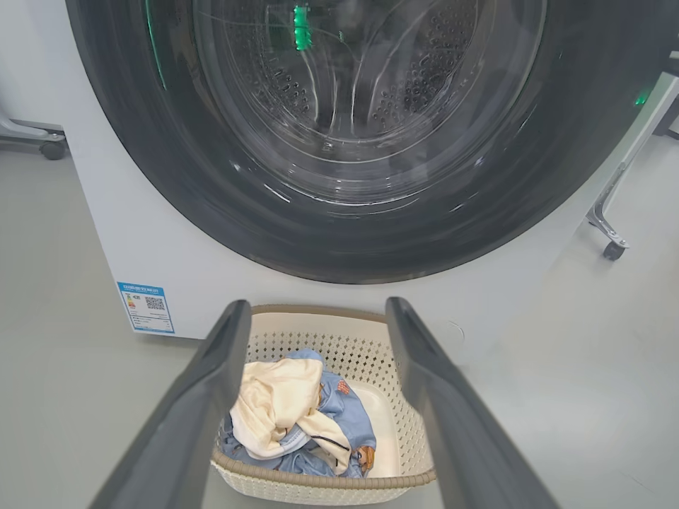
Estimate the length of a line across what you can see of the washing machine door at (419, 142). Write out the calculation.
Physical span ≈ 45.4 cm
Opposite edges: (121, 142), (619, 142)
Span in pixels = 619 − 121 = 498 px
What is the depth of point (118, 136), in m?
0.328
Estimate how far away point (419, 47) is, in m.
0.329
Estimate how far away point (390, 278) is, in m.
0.412
